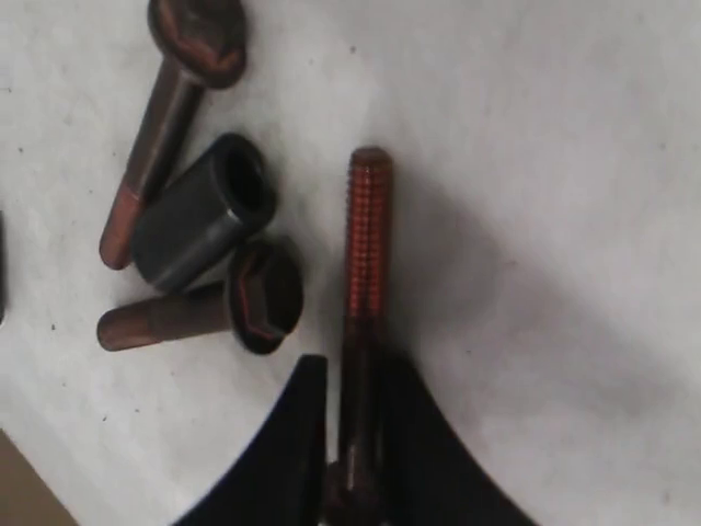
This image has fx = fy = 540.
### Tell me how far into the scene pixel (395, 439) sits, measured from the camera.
9.4 cm

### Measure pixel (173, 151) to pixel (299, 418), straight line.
6.8 cm

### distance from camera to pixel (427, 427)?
9.1 cm

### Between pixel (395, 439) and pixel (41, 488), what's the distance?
18.7 cm

